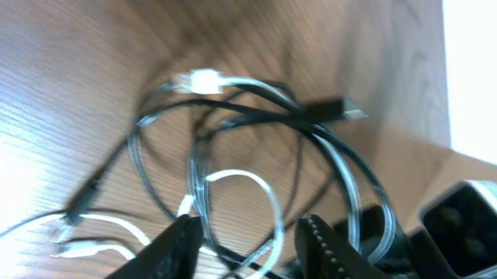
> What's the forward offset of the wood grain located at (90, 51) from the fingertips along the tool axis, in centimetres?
8.6 cm more.
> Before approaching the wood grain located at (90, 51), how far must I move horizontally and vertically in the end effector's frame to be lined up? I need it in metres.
Shift 0.095 m left and 0.054 m up.
